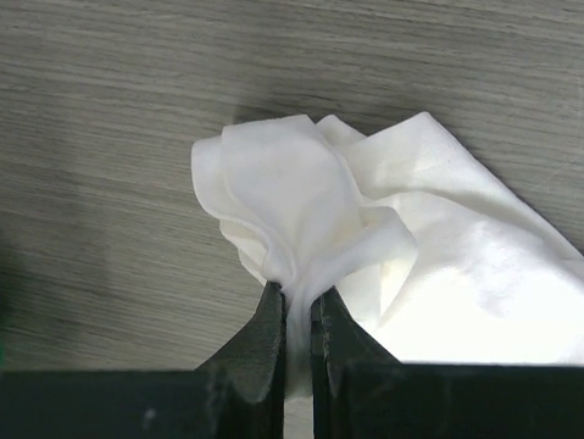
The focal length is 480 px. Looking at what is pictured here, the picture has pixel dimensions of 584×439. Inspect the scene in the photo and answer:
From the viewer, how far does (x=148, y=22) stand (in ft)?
0.653

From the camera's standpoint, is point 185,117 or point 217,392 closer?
point 217,392

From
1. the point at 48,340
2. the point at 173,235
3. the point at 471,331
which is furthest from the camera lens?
the point at 48,340

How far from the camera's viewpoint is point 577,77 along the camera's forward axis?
174 mm

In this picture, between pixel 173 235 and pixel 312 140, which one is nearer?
pixel 312 140

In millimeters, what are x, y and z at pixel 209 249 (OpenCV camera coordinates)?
(-41, 15, 241)

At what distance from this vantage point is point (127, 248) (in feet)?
0.823

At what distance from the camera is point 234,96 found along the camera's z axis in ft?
0.672

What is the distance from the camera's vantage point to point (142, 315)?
10.57 inches

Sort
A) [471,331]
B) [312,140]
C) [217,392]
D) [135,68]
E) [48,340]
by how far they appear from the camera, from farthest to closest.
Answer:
[48,340]
[135,68]
[471,331]
[312,140]
[217,392]

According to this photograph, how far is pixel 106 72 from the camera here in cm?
21.2

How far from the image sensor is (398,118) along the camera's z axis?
19.4 centimetres

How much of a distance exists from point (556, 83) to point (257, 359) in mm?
160

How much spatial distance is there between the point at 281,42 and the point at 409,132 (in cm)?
6.2

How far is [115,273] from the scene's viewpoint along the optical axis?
0.260m

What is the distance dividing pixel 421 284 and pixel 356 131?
0.068 metres

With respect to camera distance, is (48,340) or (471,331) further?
(48,340)

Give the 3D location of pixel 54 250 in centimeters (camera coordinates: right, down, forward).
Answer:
(-12.7, 1.7, 26.2)

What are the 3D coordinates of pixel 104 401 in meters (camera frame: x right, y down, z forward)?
(-0.013, 0.012, 0.033)

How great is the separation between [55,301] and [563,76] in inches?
10.93

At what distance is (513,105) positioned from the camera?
0.599ft

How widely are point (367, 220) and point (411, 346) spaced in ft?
0.240

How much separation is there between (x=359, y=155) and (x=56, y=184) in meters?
0.153
